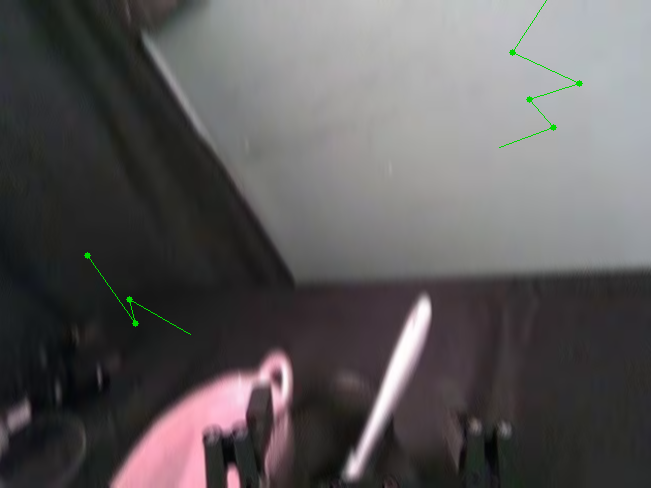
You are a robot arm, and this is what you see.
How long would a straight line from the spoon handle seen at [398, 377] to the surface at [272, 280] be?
898 mm
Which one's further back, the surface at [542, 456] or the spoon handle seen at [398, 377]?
the surface at [542, 456]
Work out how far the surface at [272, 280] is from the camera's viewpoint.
1078 mm
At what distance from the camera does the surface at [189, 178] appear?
953 mm
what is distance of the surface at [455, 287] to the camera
487 mm
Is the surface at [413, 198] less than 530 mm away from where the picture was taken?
no
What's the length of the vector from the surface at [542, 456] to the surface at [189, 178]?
870 mm
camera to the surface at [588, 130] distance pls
591 mm
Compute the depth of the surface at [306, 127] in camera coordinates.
819 mm
